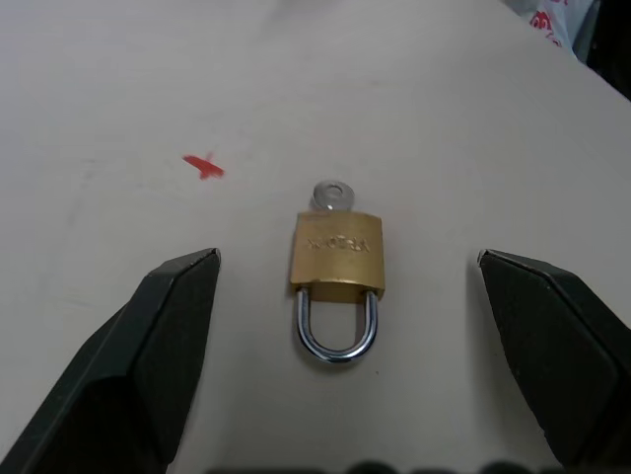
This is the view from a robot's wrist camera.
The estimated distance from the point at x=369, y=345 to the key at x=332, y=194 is 4.8 cm.
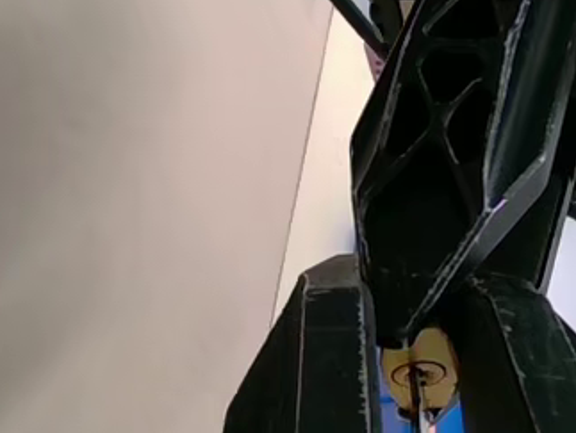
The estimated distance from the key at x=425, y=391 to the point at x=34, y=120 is 16.5 cm.
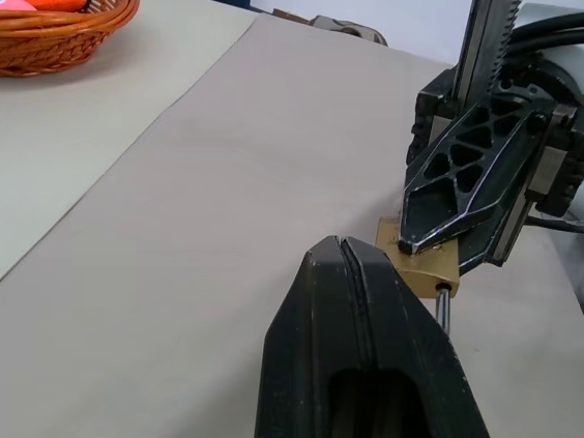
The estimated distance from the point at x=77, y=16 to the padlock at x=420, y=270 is 36.9 cm.
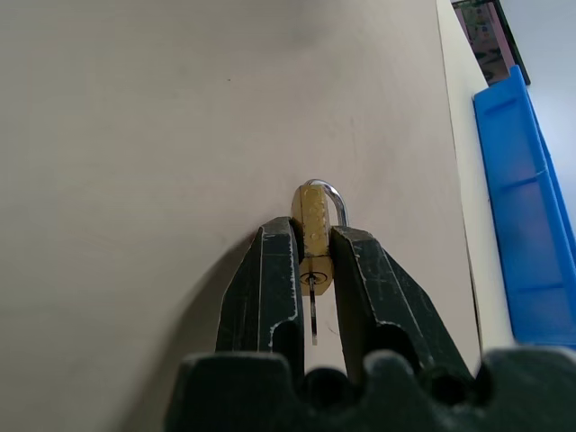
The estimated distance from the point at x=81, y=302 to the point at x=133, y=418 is 2.6 cm.
